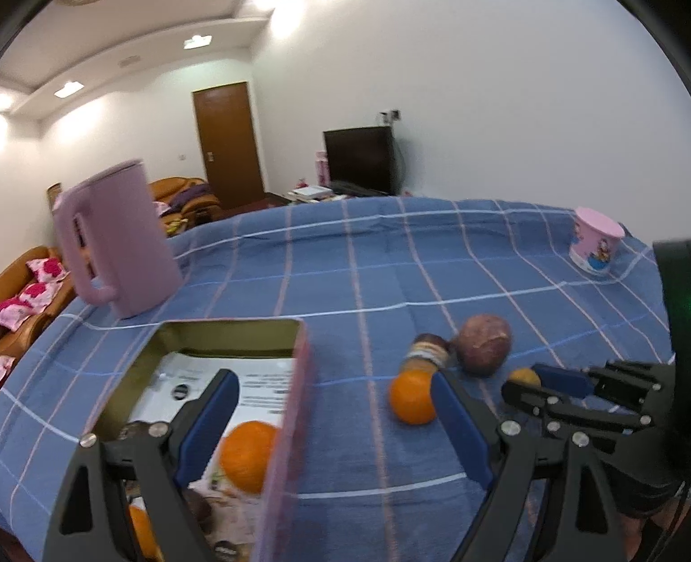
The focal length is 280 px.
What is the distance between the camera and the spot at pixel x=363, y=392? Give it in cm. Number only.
19.6
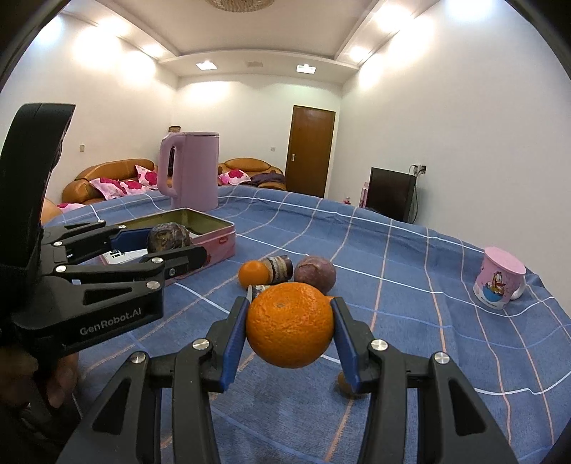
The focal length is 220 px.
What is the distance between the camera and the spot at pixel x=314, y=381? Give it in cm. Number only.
14.8
